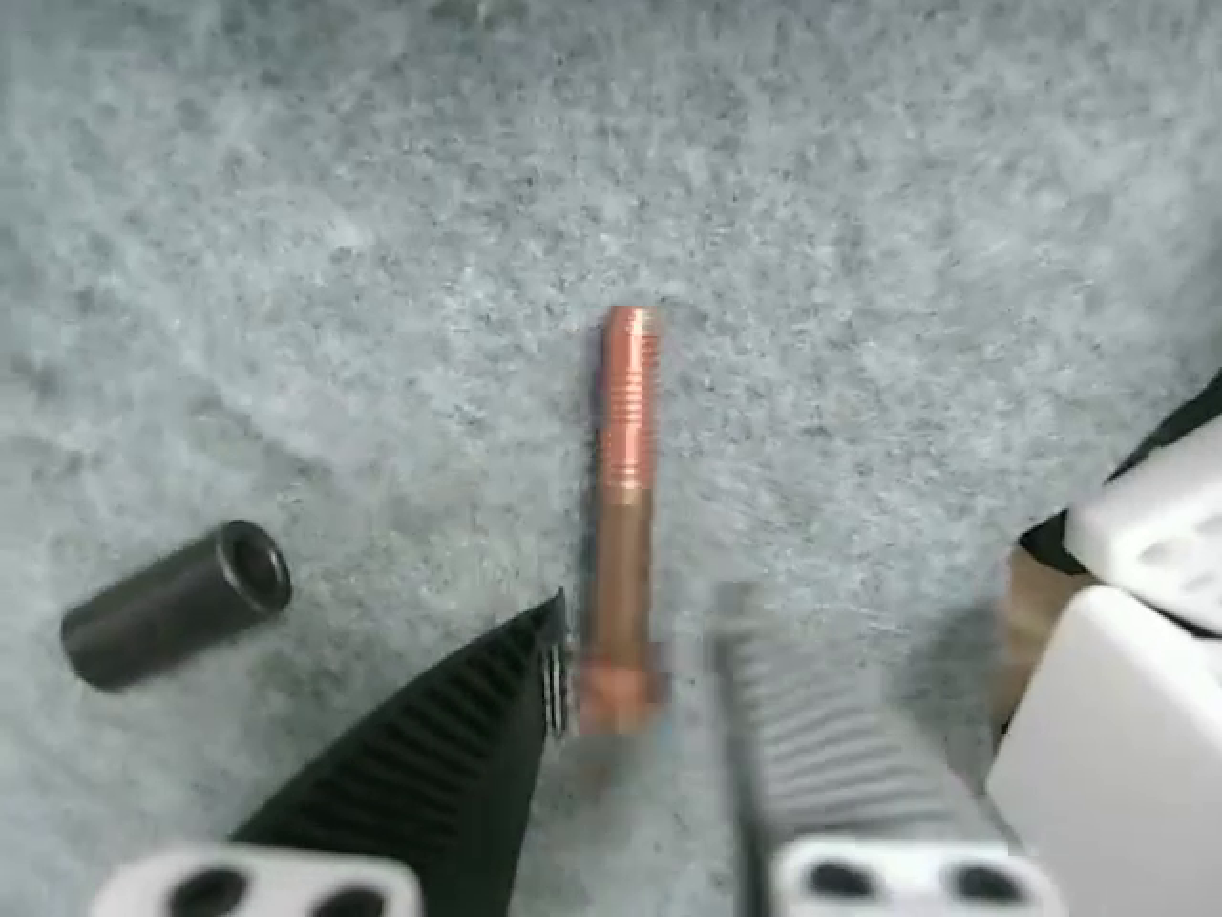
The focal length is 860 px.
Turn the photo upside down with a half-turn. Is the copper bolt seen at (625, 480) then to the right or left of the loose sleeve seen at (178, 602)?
left
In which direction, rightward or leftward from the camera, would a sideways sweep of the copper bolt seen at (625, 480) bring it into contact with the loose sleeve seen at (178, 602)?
leftward
